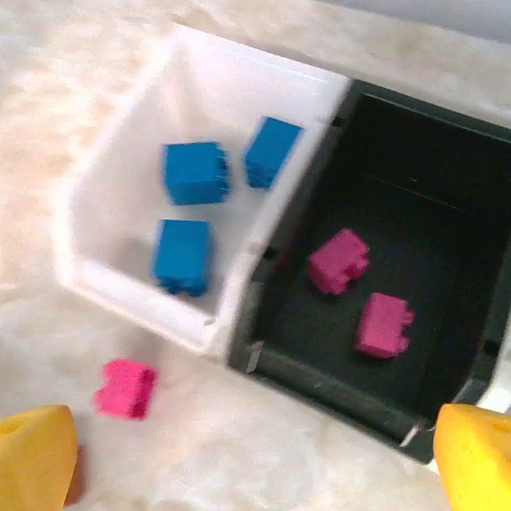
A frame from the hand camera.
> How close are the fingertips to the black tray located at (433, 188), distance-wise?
24.8 cm
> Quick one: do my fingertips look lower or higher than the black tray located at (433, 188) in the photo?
lower
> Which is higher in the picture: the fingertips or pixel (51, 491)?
the fingertips
